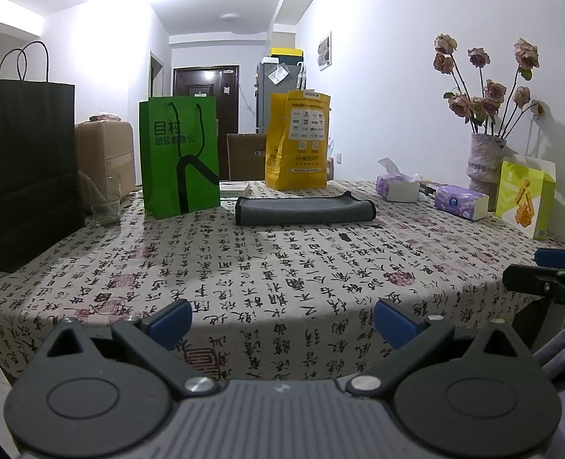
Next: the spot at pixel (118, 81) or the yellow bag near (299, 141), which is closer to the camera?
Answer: yellow bag near (299, 141)
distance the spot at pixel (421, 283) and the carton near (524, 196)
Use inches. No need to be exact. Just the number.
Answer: 20
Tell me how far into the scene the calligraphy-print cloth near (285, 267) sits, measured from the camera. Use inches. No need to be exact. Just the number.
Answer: 16
